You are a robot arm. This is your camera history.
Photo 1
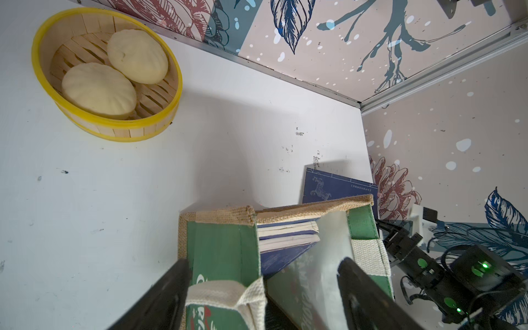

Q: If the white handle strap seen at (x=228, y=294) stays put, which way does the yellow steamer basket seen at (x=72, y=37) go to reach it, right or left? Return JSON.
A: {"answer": "right"}
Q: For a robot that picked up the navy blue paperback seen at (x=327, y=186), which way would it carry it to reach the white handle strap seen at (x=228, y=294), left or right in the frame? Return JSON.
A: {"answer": "left"}
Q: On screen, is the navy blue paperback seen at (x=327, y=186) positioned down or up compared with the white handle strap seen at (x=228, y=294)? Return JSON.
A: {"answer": "up"}
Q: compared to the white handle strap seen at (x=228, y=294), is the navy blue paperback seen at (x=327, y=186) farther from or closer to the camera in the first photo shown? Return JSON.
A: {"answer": "farther"}
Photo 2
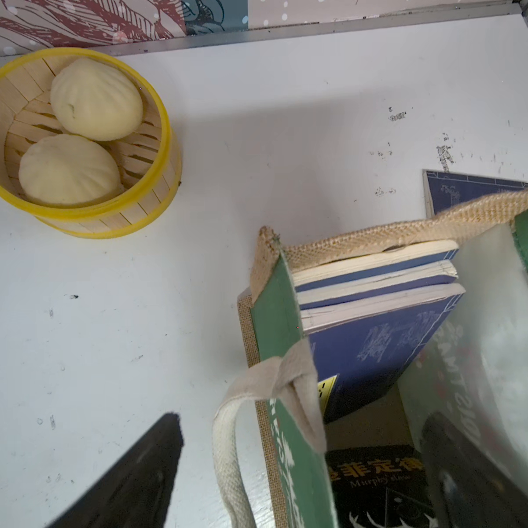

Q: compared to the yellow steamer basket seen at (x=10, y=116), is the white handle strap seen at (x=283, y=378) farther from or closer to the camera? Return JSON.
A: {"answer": "closer"}
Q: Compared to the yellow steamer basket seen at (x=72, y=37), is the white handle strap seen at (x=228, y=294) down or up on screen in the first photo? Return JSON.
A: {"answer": "down"}
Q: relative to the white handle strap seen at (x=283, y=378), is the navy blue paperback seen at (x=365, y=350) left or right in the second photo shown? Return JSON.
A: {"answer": "right"}
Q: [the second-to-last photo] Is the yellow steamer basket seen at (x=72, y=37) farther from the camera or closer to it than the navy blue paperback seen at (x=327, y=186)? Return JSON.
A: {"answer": "closer"}
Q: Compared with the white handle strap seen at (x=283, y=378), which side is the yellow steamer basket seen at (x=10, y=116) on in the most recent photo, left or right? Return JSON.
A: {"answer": "left"}
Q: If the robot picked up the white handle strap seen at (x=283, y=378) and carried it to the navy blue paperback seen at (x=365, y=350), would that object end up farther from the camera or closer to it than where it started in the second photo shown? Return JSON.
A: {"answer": "farther"}
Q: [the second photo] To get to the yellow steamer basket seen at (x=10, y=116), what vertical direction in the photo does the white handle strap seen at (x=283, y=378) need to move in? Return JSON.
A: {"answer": "up"}
